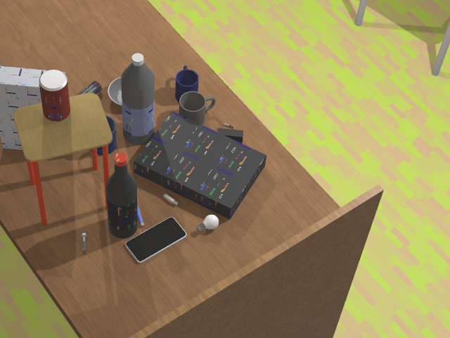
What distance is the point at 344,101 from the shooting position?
3691 mm

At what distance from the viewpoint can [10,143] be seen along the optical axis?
264.0 cm

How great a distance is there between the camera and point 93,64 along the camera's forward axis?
2.86 meters

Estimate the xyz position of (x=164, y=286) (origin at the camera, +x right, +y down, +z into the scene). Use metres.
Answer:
(-0.153, 0.297, 2.440)

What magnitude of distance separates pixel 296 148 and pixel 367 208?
44.25 inches

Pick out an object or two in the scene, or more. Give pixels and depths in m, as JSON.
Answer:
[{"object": "mug", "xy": [185, 82], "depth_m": 2.812}]

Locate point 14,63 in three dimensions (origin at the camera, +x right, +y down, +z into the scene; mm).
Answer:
(-619, -311, 2845)

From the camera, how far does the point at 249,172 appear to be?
260.2 centimetres

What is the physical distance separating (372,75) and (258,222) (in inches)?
55.00

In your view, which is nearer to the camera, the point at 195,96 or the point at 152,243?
the point at 152,243

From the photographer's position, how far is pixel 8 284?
3140 millimetres

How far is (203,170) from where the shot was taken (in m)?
2.60

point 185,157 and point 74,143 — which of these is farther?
point 185,157

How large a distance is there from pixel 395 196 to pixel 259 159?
971 mm

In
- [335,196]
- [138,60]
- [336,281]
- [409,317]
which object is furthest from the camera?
[335,196]

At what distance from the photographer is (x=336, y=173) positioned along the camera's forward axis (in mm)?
3489

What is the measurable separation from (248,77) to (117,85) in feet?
3.36

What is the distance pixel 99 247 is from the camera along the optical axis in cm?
249.5
